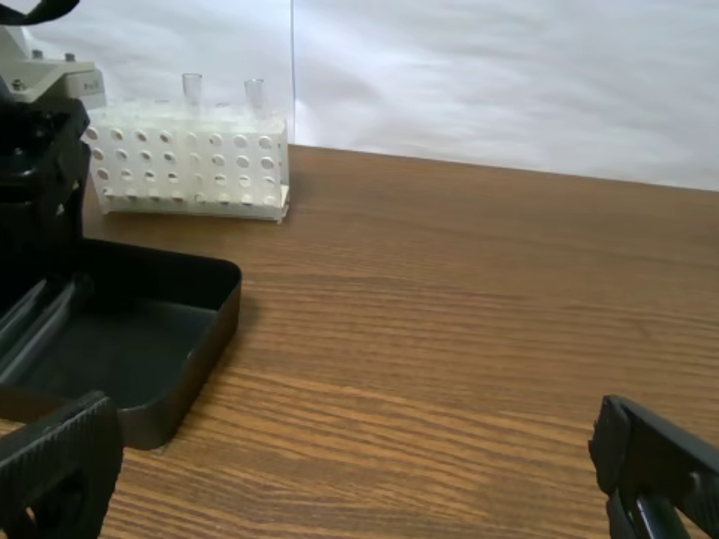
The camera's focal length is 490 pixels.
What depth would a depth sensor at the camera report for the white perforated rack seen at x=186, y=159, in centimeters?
44.2 cm
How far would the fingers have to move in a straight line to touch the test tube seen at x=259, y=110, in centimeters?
40.9 cm
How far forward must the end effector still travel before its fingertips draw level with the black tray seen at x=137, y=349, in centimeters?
16.6 cm
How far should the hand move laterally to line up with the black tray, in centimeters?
Left 15.9 cm
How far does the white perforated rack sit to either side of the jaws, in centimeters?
Left 17.9 cm
